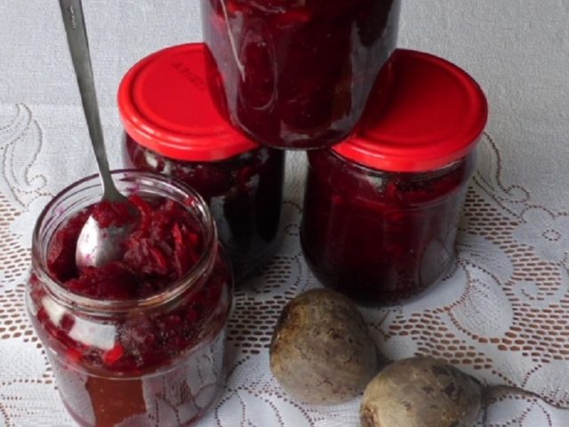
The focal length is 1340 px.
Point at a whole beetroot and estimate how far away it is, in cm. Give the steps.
Pixel: (322, 349)
Endpoints: (308, 291), (335, 403)
Span in pixels = √((335 − 308)² + (403 − 291)²) = 115 px
Physical span ≈ 5.7 cm
Depth = focal length × physical span ÷ span in pixels = 1340 × 5.7 ÷ 115 = 66.4 cm
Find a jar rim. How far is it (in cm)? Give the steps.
Pixel: (128, 302)
Endpoints: (32, 253), (215, 231)
Span in pixels = √((215 − 32)² + (253 − 231)²) = 184 px
Physical span ≈ 8.5 cm
Depth = focal length × physical span ÷ span in pixels = 1340 × 8.5 ÷ 184 = 61.9 cm
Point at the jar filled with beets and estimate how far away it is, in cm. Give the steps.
Pixel: (395, 185)
Endpoints: (345, 294), (452, 64)
Span in pixels = √((452 − 345)² + (294 − 64)²) = 254 px
Physical span ≈ 12.9 cm
Depth = focal length × physical span ÷ span in pixels = 1340 × 12.9 ÷ 254 = 68.1 cm
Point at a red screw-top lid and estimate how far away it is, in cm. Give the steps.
Pixel: (420, 118)
Endpoints: (350, 159), (475, 81)
Span in pixels = √((475 − 350)² + (159 − 81)²) = 147 px
Physical span ≈ 7.3 cm
Depth = focal length × physical span ÷ span in pixels = 1340 × 7.3 ÷ 147 = 66.5 cm
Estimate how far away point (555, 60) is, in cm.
88.7
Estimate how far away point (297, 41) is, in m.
0.599
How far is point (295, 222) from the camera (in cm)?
77.6
